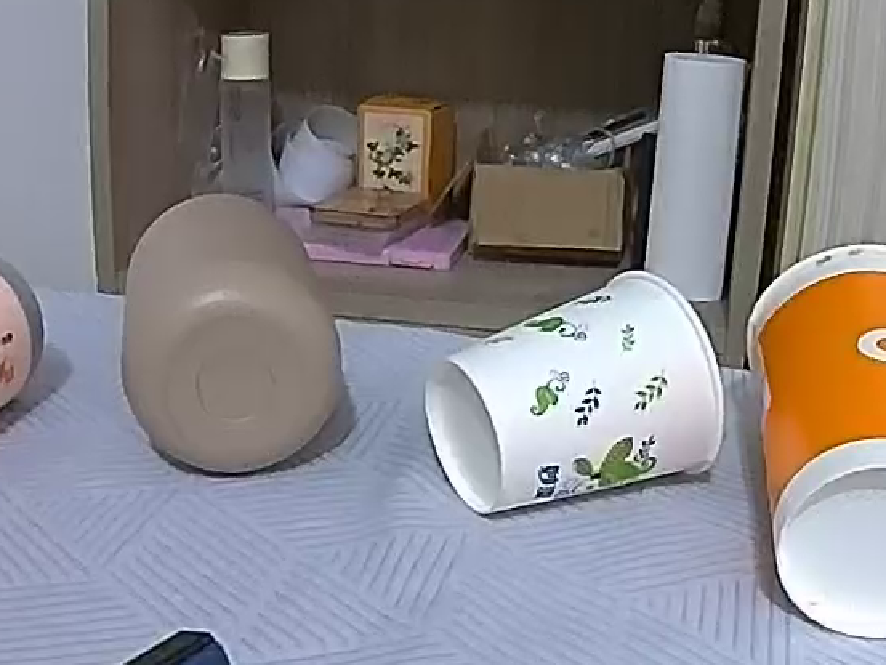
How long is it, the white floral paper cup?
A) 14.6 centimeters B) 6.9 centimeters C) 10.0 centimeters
C)
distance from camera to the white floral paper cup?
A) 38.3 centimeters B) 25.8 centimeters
A)
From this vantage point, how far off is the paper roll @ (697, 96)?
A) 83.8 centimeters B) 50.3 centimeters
A)
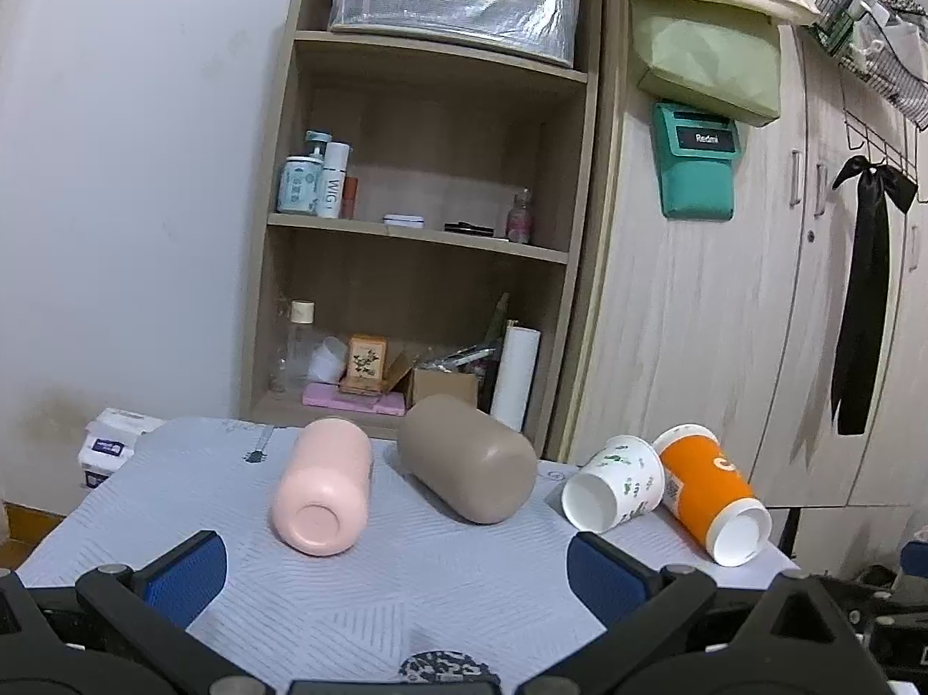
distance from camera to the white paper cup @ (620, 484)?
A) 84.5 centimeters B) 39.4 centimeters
B)
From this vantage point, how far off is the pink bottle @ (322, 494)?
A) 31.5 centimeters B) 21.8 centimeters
A)
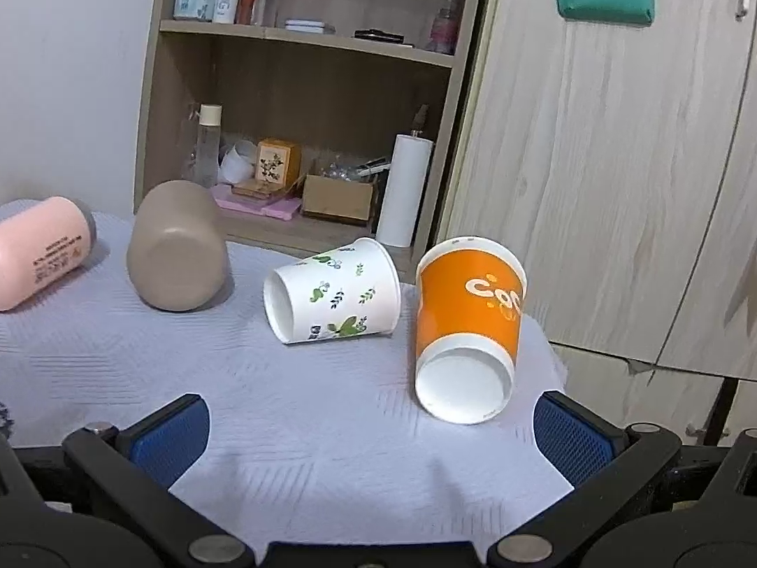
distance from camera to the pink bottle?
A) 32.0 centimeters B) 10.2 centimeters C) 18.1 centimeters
A)
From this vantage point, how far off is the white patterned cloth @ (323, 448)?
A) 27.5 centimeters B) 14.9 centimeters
A)
